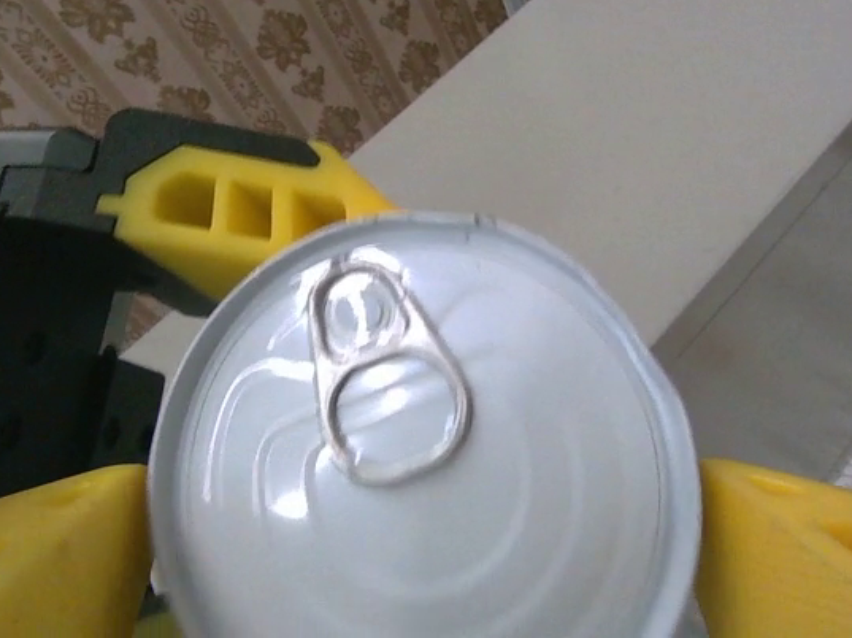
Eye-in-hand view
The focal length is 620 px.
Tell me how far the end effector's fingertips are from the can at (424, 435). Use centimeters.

1.5

